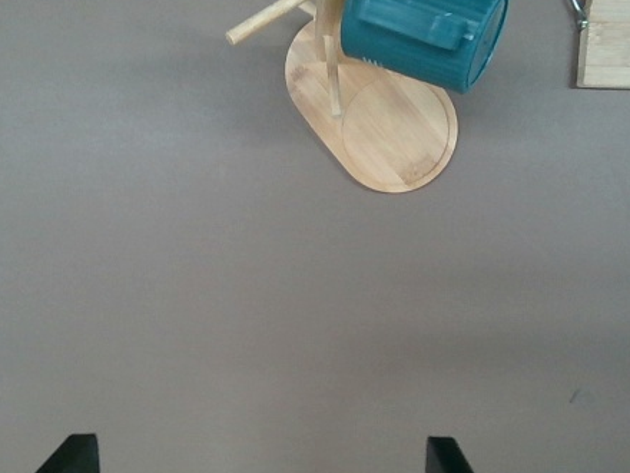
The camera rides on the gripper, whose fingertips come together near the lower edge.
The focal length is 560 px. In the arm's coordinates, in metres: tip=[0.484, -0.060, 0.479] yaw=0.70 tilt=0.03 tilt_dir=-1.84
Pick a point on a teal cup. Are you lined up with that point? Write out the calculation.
Teal cup: pixel (424, 20)
Going straight down, the gripper lands at: (297, 270)
Error right in the image ~ 0.092 m
Error up in the image ~ 0.193 m
Image right, in the arm's axes = (cos(yaw), sin(yaw)) = (cos(0.70), sin(0.70)) = (0.765, 0.644)
Image up, in the arm's axes = (-sin(yaw), cos(yaw)) = (-0.644, 0.765)
Move = error right * image right + error up * image up = 0.092 * (0.765, 0.644) + 0.193 * (-0.644, 0.765) = (-0.054, 0.207) m
Target = tip + move = (0.484, -0.060) + (-0.054, 0.207) = (0.430, 0.147) m
Length of the move = sqrt((-0.054)**2 + 0.207**2) = 0.214 m
Lined up (within 0.02 m)? 0.214 >= 0.02, so no
